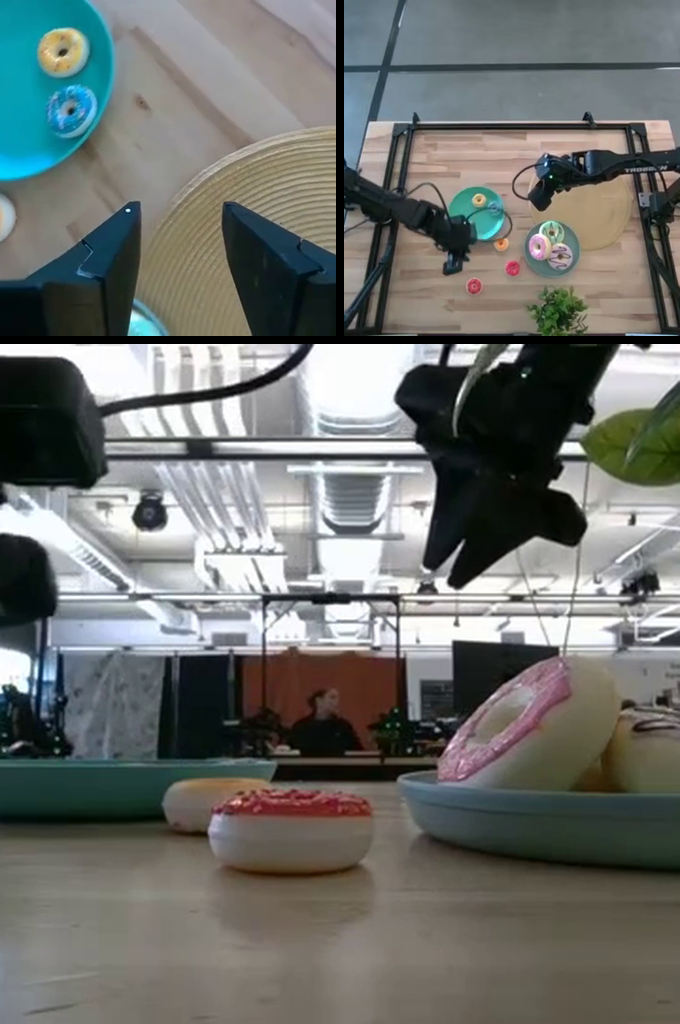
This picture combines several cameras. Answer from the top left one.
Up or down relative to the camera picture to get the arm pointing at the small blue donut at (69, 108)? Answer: up
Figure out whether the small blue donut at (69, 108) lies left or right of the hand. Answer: left
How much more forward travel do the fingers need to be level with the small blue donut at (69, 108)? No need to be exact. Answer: ~0.18 m
